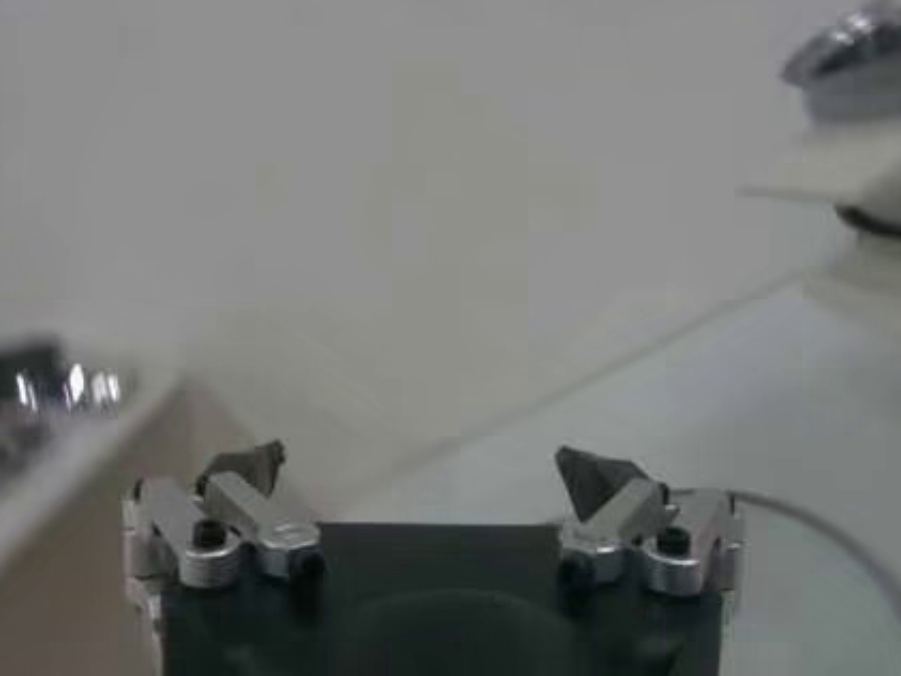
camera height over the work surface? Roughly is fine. It's 29 cm up.
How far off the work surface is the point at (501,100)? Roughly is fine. Its height is 27 cm.
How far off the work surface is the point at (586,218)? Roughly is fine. Its height is 14 cm.
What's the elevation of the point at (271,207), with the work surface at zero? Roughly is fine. Its height is 29 cm.
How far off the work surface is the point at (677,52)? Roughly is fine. It's 23 cm up.
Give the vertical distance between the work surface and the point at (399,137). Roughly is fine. It's 28 cm up.
